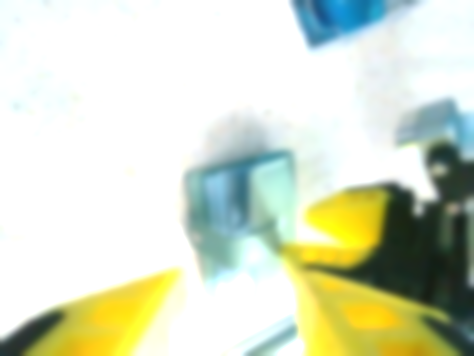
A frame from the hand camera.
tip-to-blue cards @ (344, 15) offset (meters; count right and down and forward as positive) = [0.072, -0.083, 0.167]
